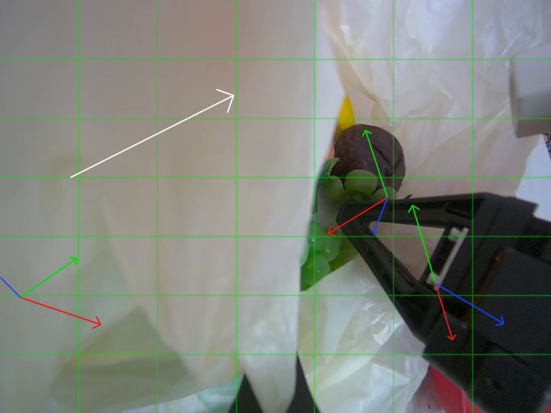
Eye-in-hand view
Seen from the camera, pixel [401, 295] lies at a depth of eleven centimetres.
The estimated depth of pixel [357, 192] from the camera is fifteen centimetres.
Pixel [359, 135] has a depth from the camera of sixteen centimetres.
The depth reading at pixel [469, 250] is nine centimetres.
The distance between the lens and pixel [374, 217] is fourteen centimetres.
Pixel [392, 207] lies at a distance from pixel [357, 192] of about three centimetres.
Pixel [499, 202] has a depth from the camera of nine centimetres.
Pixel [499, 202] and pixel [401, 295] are five centimetres apart.
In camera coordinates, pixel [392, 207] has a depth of thirteen centimetres.
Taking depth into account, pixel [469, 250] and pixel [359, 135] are nine centimetres apart.
